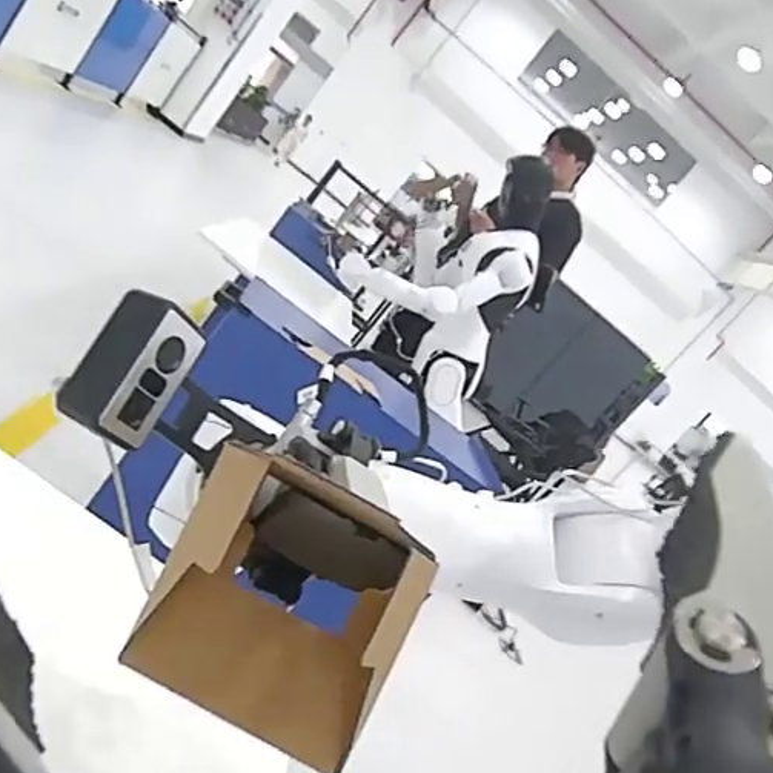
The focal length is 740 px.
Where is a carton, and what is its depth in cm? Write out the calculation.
Position in the image: (281, 653)
Endpoints: (171, 549), (395, 660)
Size in pixels = sqrt((395 - 171)^2 + (660 - 549)^2) = 250 px
Physical size: about 8.0 cm
Distance from the camera = focal length * physical size / size in pixels = 740 * 8.0 / 250 = 23.7 cm
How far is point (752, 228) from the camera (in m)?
7.499
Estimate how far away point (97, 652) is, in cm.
58.1
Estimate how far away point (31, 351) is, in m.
2.441
